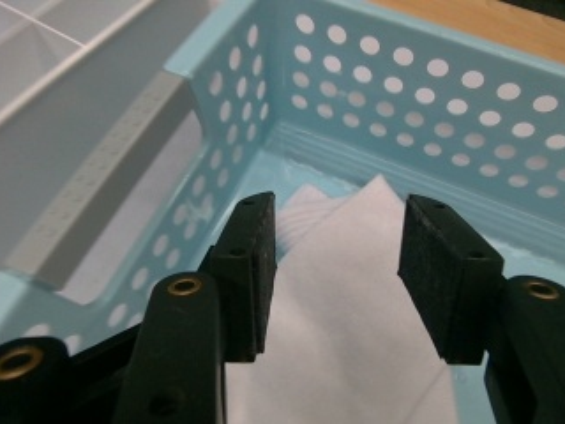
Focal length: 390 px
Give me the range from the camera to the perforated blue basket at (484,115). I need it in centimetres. Around 16.2 cm.
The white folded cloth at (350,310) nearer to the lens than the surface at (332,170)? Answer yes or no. Yes.
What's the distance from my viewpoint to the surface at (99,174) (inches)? Around 4.6 in.
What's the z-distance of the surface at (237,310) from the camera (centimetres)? Around 7.5 cm.
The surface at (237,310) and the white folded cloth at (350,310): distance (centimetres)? Around 10.0 cm.
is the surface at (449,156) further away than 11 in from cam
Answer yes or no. No.
